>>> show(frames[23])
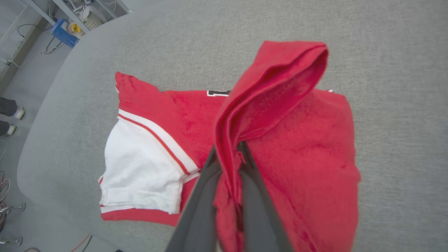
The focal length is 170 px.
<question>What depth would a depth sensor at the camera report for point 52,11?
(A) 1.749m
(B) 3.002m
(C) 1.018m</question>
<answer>A</answer>
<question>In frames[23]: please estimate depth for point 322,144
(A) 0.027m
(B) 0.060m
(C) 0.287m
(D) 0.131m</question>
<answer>D</answer>
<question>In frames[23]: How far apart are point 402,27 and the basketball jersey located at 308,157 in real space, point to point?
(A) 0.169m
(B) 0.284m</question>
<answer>A</answer>
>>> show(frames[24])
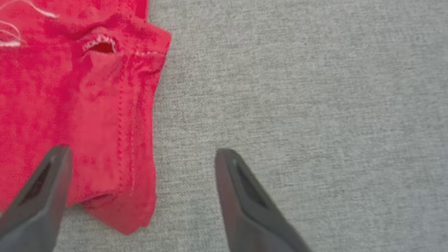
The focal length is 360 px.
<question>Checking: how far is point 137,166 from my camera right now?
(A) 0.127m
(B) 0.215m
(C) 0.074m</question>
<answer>A</answer>
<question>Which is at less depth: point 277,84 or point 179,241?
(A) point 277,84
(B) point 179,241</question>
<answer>B</answer>
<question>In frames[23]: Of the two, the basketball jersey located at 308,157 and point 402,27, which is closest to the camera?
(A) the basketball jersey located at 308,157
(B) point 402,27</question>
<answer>A</answer>
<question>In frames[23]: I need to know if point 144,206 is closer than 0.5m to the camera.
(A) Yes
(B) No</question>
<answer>A</answer>
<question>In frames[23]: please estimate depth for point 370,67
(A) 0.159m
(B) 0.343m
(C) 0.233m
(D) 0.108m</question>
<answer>A</answer>
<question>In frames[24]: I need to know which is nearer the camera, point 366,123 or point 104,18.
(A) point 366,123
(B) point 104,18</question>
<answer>B</answer>
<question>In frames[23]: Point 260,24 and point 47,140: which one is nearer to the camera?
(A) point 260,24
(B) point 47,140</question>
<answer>A</answer>
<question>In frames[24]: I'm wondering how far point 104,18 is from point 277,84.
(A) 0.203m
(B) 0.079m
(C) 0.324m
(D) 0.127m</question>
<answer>B</answer>
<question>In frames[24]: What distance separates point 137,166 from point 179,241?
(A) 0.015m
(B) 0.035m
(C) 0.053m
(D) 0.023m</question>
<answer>B</answer>
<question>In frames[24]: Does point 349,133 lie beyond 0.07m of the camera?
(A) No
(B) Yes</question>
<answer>B</answer>
